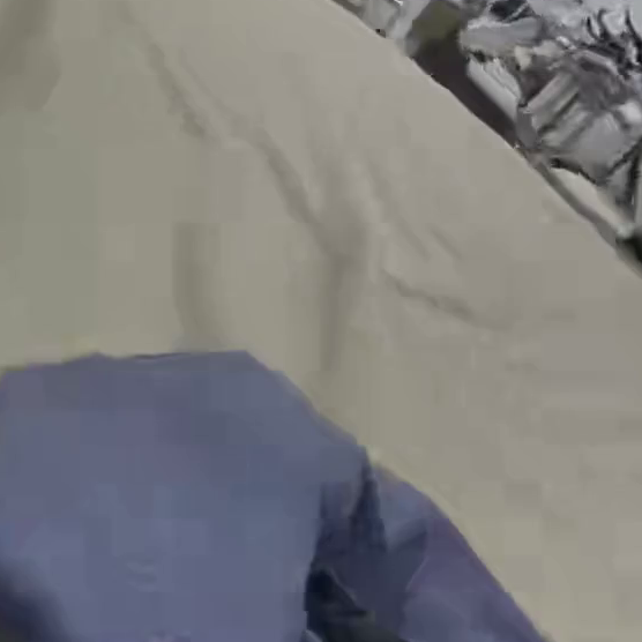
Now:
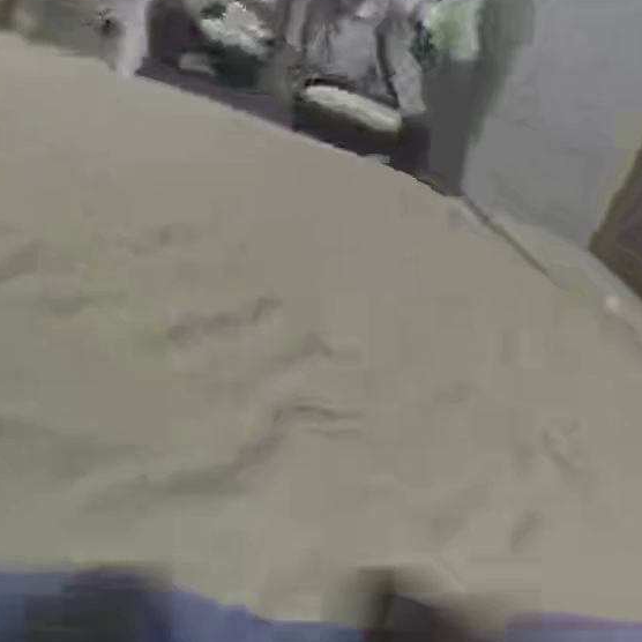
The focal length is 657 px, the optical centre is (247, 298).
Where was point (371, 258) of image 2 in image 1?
out of view
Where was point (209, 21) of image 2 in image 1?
[475, 64]
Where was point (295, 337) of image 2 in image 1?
[631, 481]
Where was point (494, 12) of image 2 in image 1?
out of view
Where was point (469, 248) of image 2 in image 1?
out of view
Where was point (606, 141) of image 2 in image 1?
out of view
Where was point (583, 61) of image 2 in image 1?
out of view
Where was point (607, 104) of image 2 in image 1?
out of view
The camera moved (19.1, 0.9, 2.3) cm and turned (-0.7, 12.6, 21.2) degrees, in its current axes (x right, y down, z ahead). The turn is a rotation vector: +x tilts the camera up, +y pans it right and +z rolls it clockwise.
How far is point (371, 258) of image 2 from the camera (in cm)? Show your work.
Same point in image 1: out of view, so can't triangulate
Estimated depth ~ 69.8 cm
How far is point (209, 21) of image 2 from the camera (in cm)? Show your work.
Same point in image 1: (475, 64)
Lens distortion: too large to triangulate
Estimated depth ~ 361.3 cm
